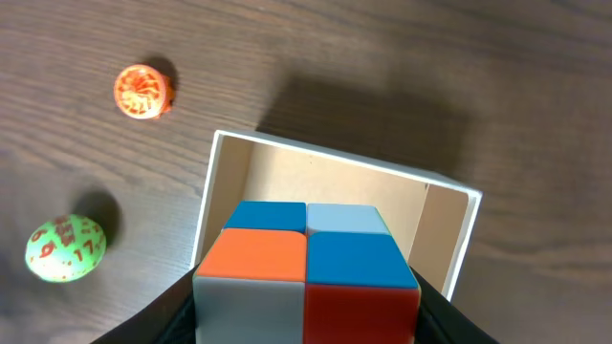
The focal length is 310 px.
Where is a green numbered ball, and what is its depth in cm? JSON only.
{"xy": [67, 243], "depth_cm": 29.9}
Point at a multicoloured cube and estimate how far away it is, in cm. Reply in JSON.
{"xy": [304, 280], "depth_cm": 6.9}
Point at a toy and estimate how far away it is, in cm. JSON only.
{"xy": [143, 91], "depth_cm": 30.1}
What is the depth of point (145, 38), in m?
0.32
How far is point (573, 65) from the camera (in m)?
0.28
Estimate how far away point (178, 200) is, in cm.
33.8
